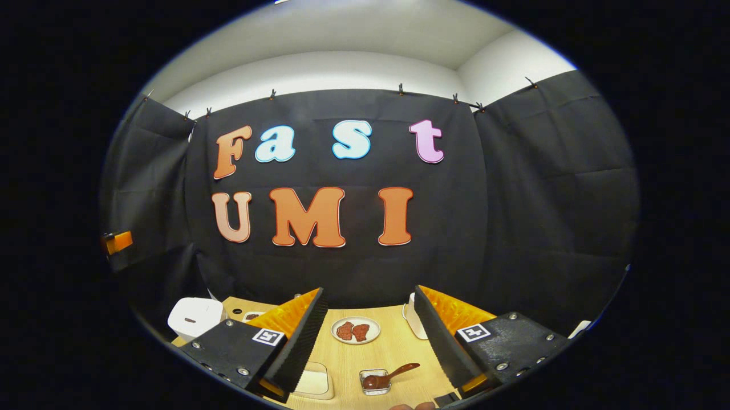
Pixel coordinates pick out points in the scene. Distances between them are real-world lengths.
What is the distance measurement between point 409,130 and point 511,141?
0.59 meters

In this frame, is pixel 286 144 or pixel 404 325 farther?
pixel 286 144

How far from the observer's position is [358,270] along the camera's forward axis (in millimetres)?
856

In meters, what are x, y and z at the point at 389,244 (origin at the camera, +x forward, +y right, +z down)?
(0.861, 0.110, 0.191)

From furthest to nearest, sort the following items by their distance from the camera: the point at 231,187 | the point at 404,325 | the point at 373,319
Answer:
the point at 231,187 > the point at 373,319 > the point at 404,325

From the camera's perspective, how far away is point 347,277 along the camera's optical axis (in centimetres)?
85.5

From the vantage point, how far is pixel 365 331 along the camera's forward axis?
1.949 ft

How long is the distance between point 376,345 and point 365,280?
400mm

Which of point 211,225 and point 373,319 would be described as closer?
point 373,319

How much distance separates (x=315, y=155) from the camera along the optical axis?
826mm

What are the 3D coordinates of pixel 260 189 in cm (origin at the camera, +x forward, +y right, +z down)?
(81.1, -54.0, -11.9)

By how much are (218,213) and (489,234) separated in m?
1.56

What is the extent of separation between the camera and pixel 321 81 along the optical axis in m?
0.86

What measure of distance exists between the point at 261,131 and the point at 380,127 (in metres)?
0.66

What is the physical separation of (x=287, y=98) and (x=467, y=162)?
3.688ft

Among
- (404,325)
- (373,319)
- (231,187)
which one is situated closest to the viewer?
(404,325)

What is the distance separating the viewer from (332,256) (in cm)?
85.0

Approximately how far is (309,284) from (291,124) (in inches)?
38.17

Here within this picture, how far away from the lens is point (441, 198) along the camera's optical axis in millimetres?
875

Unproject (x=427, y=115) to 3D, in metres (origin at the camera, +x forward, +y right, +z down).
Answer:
(0.869, 0.349, -0.614)

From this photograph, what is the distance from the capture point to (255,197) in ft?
2.66

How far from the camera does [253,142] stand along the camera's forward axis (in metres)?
0.80
